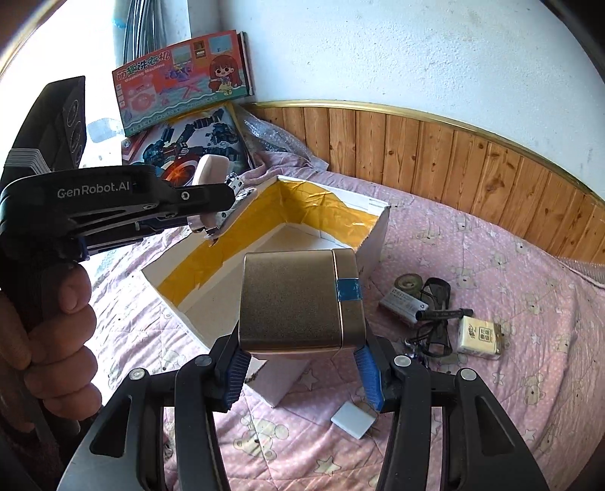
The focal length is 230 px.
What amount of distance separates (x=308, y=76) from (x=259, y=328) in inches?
28.92

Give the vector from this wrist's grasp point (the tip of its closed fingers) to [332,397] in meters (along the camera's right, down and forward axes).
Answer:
(0.035, 0.137, 0.116)

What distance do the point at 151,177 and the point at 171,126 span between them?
0.789 metres

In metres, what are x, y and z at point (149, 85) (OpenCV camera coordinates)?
(-0.523, -0.581, 0.496)

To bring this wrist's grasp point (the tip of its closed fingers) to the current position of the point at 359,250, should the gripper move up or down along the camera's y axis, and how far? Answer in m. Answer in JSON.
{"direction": "up", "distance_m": 0.042}

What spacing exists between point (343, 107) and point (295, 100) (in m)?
0.176

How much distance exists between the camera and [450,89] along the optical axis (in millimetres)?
352

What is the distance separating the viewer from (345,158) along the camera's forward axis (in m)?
0.666

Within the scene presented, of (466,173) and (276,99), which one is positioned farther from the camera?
(276,99)

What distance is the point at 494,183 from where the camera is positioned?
41.0 centimetres

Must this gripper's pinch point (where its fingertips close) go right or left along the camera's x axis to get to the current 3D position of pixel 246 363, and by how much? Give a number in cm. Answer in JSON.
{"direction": "left", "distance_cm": 2.6}

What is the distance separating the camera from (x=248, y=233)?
42.6 centimetres

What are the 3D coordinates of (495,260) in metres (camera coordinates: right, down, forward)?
(0.418, 0.010, 0.377)

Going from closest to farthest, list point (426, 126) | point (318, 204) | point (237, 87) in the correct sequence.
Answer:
point (318, 204) < point (426, 126) < point (237, 87)

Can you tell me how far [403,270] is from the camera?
1.275 ft

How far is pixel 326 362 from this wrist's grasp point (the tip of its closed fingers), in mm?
188

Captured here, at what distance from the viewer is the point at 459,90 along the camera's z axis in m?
0.339

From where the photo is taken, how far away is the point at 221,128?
26.17 inches

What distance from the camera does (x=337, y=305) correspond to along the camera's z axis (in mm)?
97

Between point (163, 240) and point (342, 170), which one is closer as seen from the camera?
point (163, 240)

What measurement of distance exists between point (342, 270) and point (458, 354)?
0.955 feet

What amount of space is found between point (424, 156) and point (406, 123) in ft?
0.319

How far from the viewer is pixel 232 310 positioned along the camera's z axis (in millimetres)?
355

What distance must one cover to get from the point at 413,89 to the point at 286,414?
2.263ft

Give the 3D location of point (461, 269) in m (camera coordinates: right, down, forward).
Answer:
(0.307, 0.025, 0.373)

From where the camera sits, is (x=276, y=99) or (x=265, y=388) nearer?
(x=265, y=388)

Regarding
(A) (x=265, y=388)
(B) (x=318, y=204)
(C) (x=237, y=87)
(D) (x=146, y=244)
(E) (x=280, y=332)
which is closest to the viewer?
(E) (x=280, y=332)
